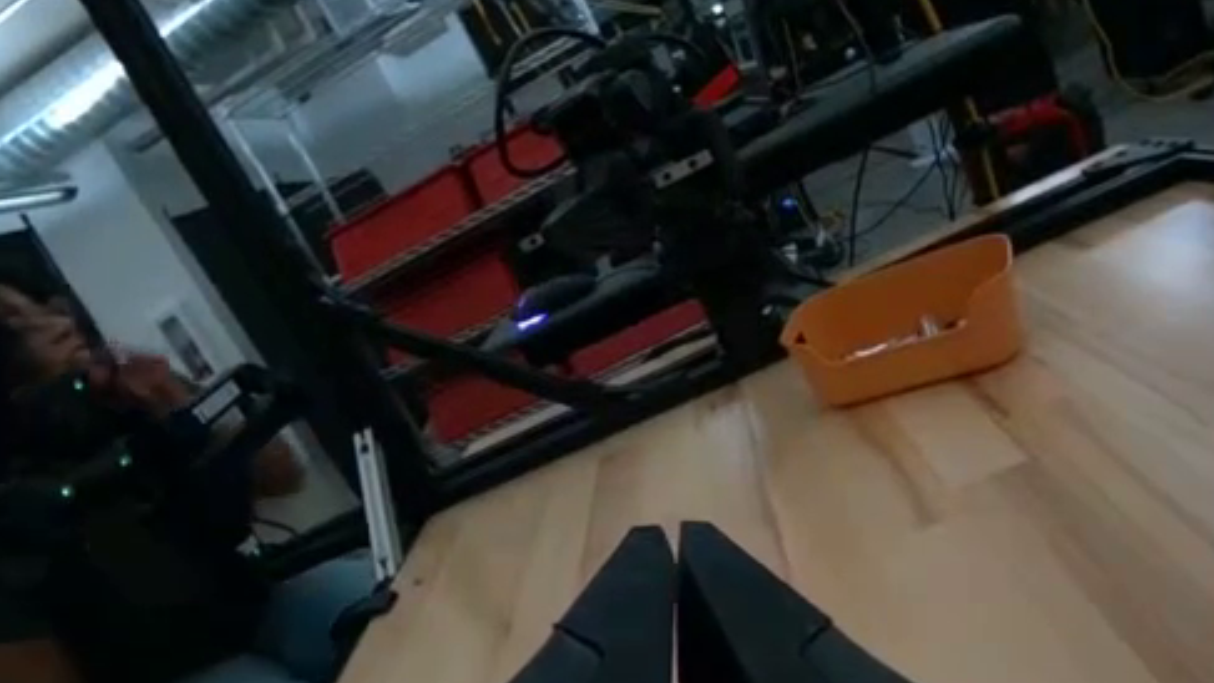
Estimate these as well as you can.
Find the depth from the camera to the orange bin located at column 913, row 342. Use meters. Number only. 0.528
